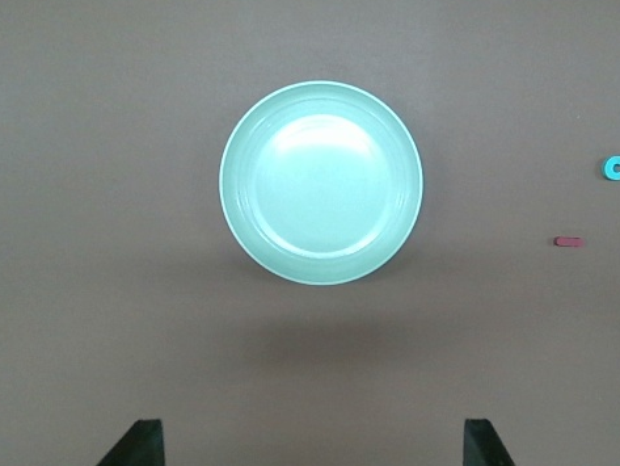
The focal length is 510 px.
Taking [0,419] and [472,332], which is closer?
[472,332]

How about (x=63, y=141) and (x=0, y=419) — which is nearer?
(x=63, y=141)

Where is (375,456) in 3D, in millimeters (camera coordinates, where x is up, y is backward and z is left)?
(-249, -560, -73)

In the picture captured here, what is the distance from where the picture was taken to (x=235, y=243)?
533 millimetres

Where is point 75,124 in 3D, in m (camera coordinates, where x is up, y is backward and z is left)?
(0.108, -0.523, 0.233)

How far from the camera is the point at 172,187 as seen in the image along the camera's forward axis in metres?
0.528

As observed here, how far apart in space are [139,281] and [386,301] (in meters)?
0.259

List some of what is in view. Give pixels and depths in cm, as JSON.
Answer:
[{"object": "green plate", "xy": [321, 181], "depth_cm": 51.5}]

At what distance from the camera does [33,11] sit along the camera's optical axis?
51.0cm

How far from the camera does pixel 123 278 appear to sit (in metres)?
0.544

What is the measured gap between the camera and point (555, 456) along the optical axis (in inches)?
21.71

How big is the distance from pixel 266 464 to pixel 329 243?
260mm

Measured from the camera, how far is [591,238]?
1.690 feet

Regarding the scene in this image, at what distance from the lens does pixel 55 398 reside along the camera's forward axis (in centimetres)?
56.7

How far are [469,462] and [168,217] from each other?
44.6 centimetres

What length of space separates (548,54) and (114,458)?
519 millimetres

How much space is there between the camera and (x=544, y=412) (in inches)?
21.44

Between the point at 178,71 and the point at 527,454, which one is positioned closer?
the point at 178,71
